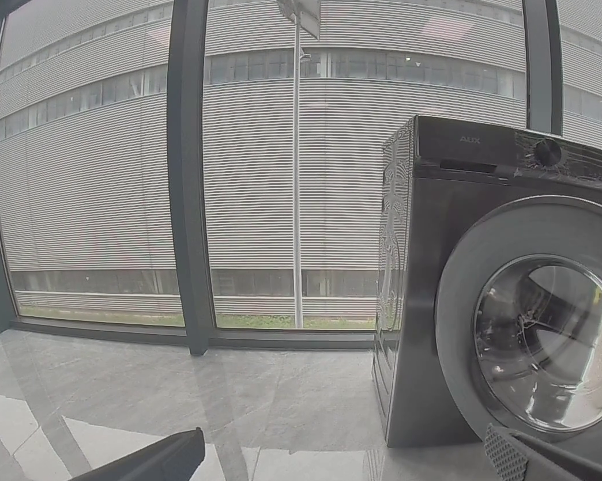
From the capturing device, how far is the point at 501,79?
1.072 meters

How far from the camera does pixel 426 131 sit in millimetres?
529

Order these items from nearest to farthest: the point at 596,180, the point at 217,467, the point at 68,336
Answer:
1. the point at 596,180
2. the point at 217,467
3. the point at 68,336

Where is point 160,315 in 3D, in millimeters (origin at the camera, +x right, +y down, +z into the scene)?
(-717, 363, 1422)

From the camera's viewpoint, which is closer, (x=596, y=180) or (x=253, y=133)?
(x=596, y=180)

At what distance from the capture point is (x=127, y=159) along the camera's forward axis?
4.189 feet

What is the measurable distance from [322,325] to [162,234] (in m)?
0.846

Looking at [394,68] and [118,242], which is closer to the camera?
[394,68]

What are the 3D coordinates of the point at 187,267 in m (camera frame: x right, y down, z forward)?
(-0.459, 0.101, 1.182)

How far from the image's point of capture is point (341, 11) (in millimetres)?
1094

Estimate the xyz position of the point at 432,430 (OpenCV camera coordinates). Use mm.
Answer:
(343, 499, 642)

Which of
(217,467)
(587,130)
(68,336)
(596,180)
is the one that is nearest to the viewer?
(596,180)

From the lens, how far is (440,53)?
1.086 metres

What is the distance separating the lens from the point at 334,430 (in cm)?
78.1

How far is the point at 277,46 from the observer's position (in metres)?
1.153

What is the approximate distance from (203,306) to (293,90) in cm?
98.8

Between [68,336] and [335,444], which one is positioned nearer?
[335,444]

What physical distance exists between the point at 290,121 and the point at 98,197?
974 millimetres

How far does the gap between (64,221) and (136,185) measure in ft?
1.649

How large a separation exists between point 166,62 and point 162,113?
8.82 inches

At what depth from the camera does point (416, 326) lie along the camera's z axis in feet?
1.966

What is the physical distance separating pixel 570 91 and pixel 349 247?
4.031 ft

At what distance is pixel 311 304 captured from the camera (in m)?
1.342
